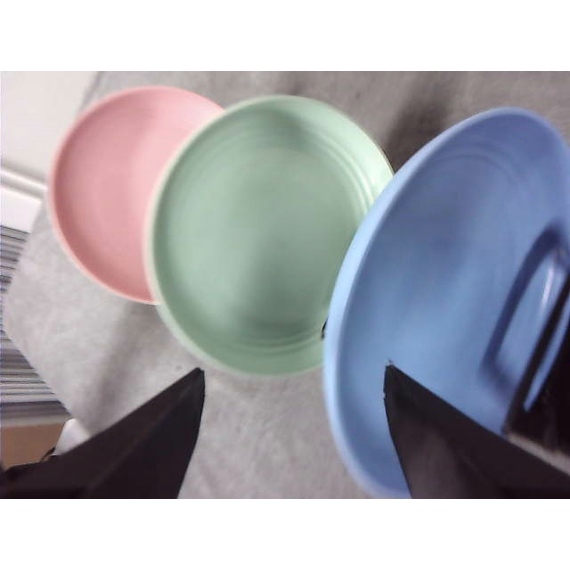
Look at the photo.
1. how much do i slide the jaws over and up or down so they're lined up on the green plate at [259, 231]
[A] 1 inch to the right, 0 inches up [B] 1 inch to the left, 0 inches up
B
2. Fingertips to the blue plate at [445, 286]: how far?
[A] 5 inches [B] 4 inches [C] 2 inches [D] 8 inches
A
